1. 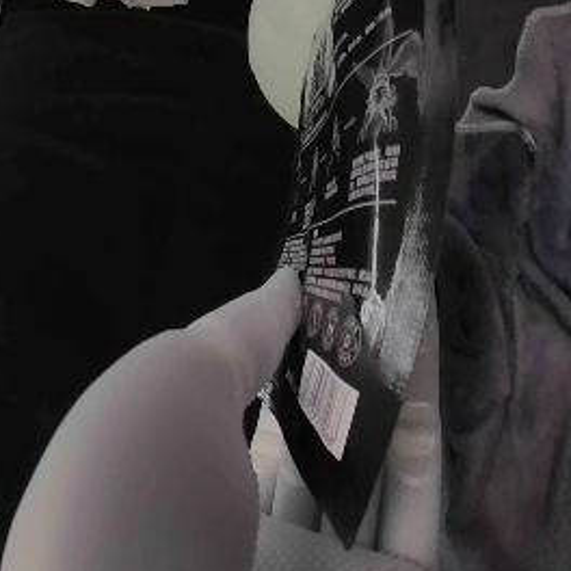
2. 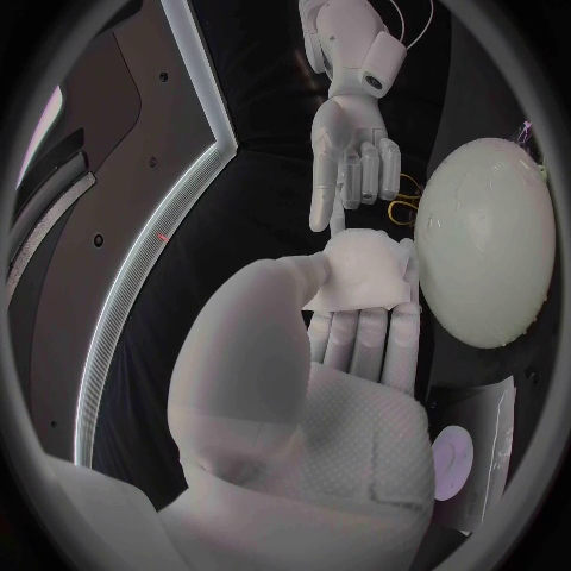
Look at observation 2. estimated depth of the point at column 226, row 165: 1.373 metres
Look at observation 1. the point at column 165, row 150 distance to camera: 0.834 metres
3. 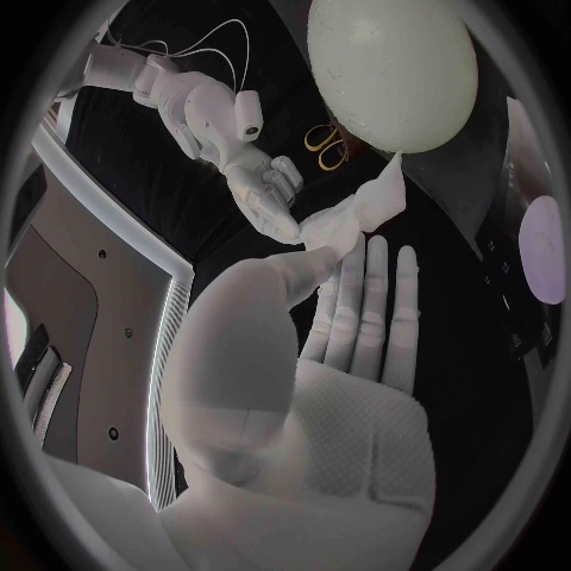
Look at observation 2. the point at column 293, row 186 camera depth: 0.996 metres
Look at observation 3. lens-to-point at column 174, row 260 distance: 1.384 metres
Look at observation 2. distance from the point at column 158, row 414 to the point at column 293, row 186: 1.431 metres
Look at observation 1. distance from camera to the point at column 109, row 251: 0.716 metres
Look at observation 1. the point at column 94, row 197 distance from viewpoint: 0.747 metres
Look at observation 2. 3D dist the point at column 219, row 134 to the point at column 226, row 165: 0.262 metres
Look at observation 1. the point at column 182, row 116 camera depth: 0.878 metres
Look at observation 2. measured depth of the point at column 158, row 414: 0.646 metres
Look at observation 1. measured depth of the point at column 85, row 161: 0.772 metres
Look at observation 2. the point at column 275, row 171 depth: 1.108 metres
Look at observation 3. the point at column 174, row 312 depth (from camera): 1.268 metres
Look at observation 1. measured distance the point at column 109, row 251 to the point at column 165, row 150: 0.307 metres
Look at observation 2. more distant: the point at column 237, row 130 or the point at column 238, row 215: The point at column 237, row 130
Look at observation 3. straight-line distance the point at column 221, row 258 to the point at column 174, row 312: 0.613 metres
